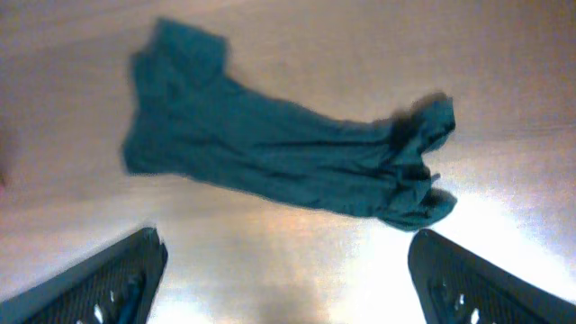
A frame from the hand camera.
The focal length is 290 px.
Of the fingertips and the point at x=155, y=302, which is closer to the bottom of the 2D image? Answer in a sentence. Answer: The point at x=155, y=302 is closer to the bottom edge than the fingertips.
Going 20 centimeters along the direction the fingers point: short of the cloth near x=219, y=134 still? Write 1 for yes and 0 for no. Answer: 1
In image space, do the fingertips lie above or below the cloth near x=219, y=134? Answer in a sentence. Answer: In the photo, the fingertips are below the cloth near x=219, y=134.
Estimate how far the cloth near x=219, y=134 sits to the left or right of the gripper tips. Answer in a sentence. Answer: Lining my fingers up with the cloth near x=219, y=134 takes a sideways move of 110 millimeters to the left.
